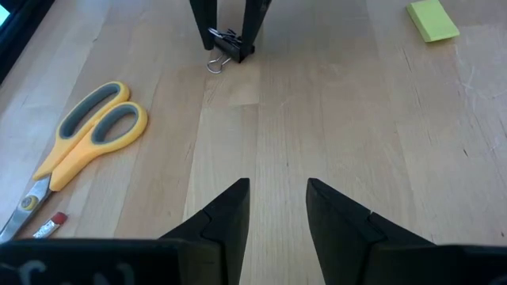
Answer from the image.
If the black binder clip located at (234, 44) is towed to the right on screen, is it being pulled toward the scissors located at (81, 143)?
no
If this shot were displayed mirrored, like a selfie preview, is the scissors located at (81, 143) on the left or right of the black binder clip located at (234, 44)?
right
